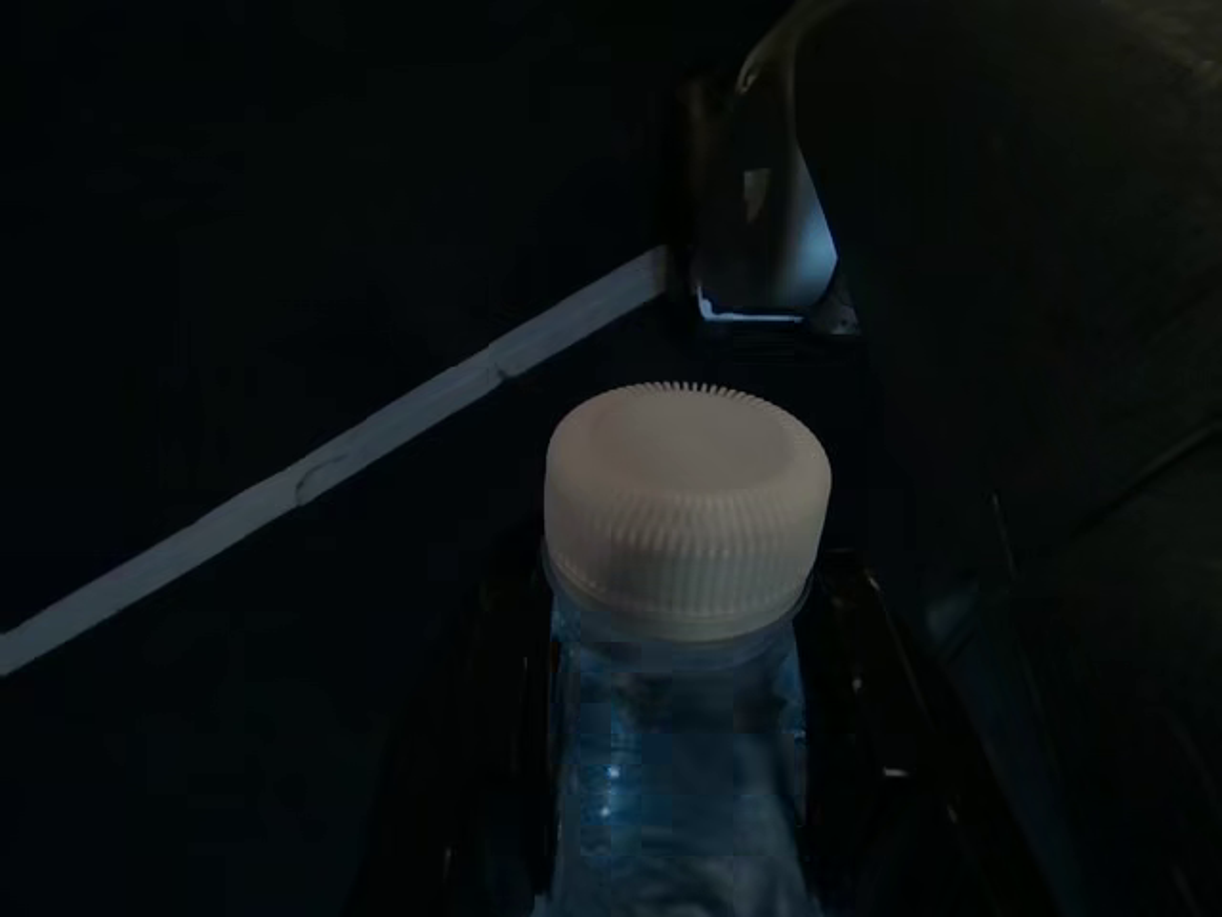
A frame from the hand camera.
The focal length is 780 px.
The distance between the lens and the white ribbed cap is 6.6 cm.
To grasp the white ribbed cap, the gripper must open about 2.6 cm.
